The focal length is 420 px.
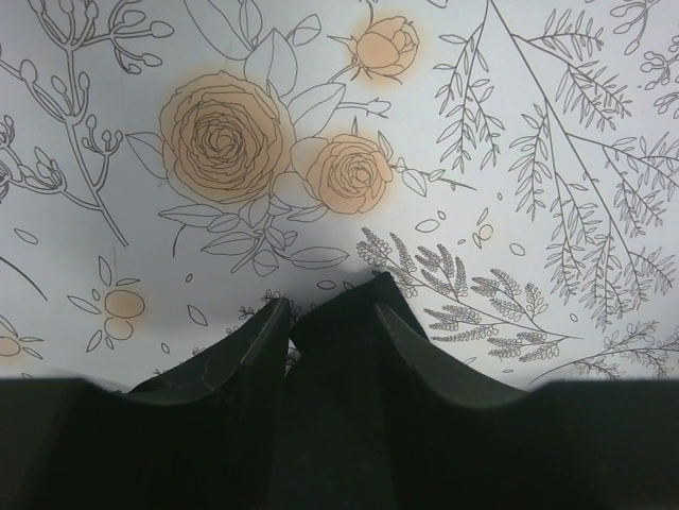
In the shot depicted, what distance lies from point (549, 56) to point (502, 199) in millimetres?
48

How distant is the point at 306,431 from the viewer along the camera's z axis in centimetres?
16.4

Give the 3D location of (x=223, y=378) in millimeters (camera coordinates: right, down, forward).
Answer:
(-20, 22, 78)

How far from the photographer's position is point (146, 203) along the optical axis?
129mm

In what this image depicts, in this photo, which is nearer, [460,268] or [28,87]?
[28,87]

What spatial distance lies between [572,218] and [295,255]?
107mm

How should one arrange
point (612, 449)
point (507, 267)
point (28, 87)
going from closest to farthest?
1. point (612, 449)
2. point (28, 87)
3. point (507, 267)

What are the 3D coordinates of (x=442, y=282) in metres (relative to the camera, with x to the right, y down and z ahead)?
(0.043, 0.009, 0.159)

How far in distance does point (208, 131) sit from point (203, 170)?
0.039ft

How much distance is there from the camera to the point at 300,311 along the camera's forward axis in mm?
153

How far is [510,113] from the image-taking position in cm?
13.8

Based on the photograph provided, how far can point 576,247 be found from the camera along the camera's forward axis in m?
0.16

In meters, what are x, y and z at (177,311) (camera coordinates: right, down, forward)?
(-0.054, 0.018, 0.145)

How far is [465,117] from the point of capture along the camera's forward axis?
0.14m

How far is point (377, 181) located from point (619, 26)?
0.09 meters

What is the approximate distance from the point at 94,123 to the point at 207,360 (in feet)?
0.26

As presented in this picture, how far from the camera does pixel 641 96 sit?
0.473ft

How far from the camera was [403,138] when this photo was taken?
5.33 inches

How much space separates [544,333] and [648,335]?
0.183 feet

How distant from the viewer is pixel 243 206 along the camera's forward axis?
135mm

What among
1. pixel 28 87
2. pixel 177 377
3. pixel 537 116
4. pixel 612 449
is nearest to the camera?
pixel 612 449

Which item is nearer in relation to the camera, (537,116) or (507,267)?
(537,116)

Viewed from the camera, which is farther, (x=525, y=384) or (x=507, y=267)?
(x=525, y=384)
